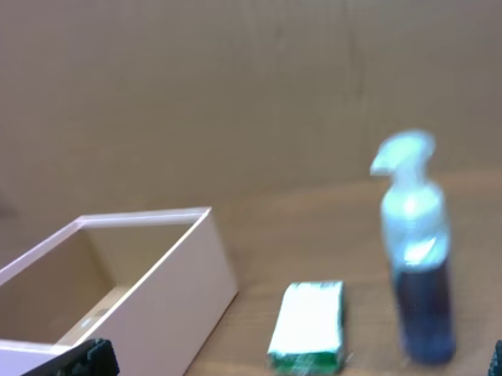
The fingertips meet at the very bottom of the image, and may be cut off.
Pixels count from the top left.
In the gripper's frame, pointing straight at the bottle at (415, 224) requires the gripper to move down.
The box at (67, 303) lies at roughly 0.442 m from the camera.
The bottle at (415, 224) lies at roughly 0.248 m from the camera.
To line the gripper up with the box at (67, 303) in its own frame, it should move 0.262 m left and 0.202 m down.
